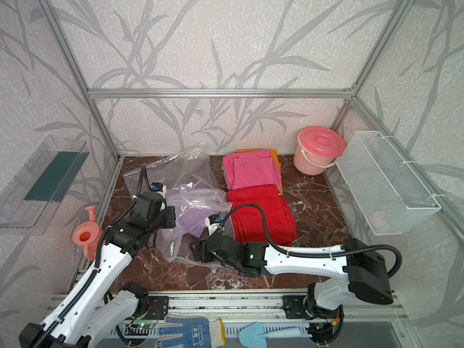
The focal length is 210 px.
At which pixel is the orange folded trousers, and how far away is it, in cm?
(276, 159), 114.6 cm
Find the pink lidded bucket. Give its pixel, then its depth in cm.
(311, 159), 102.6 cm
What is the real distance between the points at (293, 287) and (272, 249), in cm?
38.1
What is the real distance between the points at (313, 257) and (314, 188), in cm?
69.8
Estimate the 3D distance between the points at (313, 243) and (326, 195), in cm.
28.3
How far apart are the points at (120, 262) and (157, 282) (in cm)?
39.8
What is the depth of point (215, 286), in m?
0.80
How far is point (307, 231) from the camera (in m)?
0.94
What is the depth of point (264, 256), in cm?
54.0
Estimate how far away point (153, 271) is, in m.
0.83
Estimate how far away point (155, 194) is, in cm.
59.2
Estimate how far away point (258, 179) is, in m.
1.02
